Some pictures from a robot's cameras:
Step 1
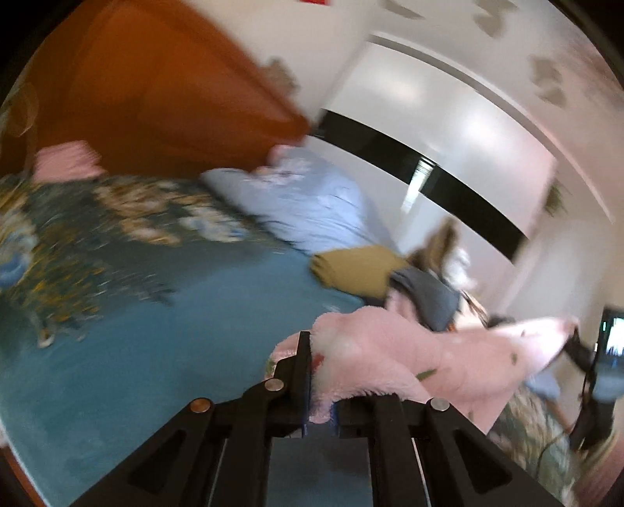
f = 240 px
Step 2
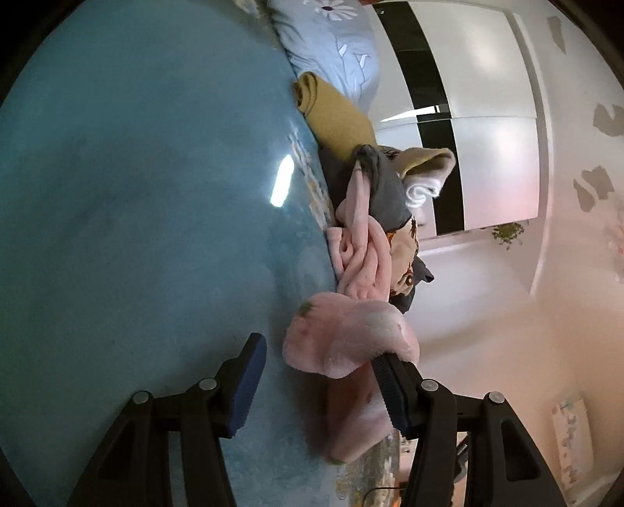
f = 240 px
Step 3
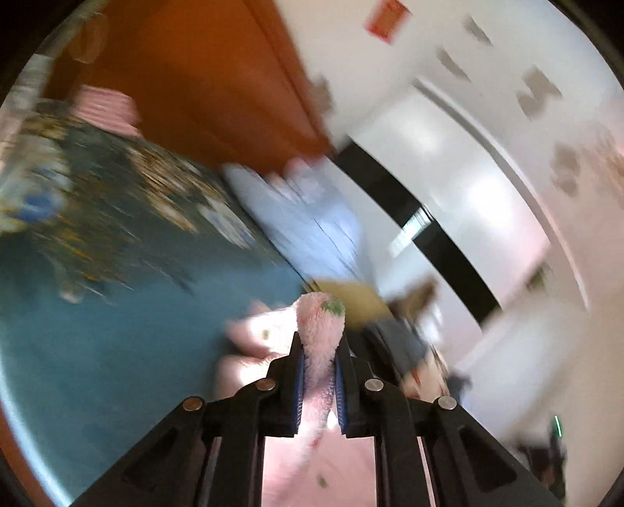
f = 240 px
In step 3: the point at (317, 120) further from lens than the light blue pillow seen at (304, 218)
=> yes
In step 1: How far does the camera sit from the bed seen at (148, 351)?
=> approximately 18.1 cm
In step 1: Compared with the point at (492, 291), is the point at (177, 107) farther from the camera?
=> no
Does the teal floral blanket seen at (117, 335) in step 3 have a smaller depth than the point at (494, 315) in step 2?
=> yes
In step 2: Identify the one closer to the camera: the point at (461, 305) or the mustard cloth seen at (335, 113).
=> the mustard cloth seen at (335, 113)
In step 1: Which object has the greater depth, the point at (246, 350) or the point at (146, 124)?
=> the point at (146, 124)
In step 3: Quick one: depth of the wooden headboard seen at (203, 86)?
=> approximately 49.2 cm
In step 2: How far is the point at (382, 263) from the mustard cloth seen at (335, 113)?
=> approximately 32.1 cm
